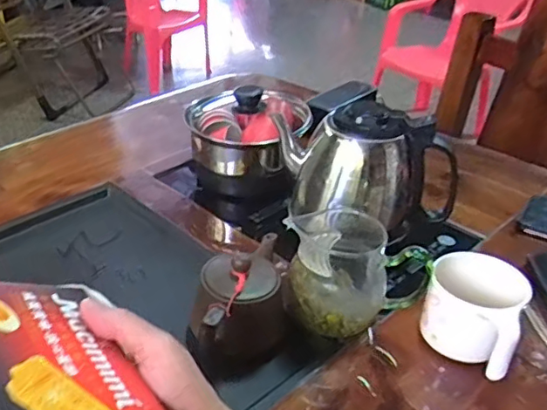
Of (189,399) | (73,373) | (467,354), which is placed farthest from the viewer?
(467,354)

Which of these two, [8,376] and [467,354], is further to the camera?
[467,354]

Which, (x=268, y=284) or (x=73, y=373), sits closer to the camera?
(x=73, y=373)

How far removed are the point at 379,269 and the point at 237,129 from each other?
30.2cm

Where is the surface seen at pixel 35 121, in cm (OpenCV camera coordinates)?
(-120.1, -42.6, 264.2)

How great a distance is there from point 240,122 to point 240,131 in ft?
0.104

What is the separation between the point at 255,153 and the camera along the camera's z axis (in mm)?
708

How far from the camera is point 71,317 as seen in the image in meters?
0.310

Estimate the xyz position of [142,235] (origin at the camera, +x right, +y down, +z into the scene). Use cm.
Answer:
(-15.9, 3.7, 64.8)

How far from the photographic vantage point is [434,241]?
677 mm

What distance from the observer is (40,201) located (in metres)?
0.684

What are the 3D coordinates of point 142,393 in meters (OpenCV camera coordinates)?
(-0.073, 0.106, 0.294)

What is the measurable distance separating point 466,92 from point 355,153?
0.884m

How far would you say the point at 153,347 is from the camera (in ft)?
1.023

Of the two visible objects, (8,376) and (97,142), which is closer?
(8,376)

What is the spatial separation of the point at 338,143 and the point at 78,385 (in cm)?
40.7

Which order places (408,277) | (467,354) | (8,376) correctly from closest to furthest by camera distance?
(8,376) → (467,354) → (408,277)

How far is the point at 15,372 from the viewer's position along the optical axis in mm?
242

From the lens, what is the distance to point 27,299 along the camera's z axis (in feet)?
0.967

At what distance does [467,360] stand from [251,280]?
19.4 centimetres

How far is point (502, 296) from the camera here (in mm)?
510

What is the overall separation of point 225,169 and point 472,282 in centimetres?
33.4

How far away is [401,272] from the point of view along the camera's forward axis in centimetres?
61.3
